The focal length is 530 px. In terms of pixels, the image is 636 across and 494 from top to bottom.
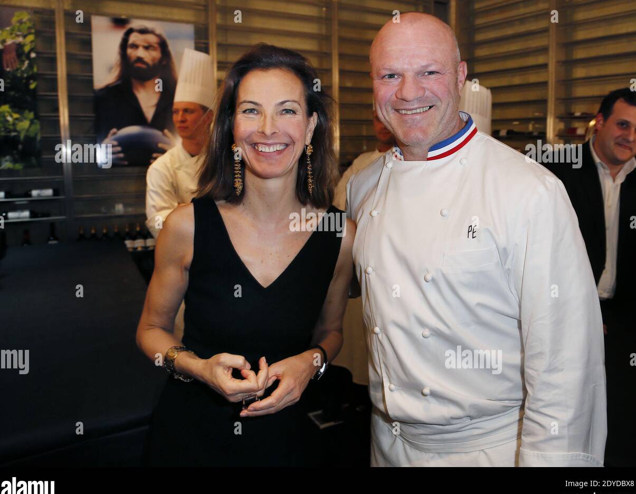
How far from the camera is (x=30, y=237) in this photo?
17.2ft

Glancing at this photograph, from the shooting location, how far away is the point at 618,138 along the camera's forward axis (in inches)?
110

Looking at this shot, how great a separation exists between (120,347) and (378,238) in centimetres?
98

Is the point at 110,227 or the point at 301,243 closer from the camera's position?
the point at 301,243

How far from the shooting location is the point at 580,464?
1.14m

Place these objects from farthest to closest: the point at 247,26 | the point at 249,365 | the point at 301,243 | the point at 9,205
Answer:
the point at 247,26 > the point at 9,205 > the point at 301,243 > the point at 249,365

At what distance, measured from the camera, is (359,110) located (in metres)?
6.74

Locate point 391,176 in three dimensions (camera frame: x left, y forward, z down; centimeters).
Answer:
(-20, 143, -19)

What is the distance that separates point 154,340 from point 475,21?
6.95 m

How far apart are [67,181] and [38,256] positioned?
6.35ft

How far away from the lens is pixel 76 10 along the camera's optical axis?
16.8ft

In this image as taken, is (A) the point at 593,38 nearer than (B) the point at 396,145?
No

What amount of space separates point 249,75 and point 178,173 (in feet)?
6.52

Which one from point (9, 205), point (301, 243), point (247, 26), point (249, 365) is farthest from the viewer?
point (247, 26)

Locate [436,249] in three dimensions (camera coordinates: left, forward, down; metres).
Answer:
(-0.28, 1.24, 0.01)

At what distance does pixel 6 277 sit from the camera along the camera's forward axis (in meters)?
2.83

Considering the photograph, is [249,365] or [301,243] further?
[301,243]

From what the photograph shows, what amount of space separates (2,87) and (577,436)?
5.33 meters

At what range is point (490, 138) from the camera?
1.33 metres

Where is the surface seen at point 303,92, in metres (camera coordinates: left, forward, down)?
(0.04, 1.43, -0.41)

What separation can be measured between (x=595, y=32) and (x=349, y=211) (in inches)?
211

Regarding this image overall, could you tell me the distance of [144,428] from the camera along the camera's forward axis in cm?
136

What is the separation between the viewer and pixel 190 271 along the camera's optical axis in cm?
146
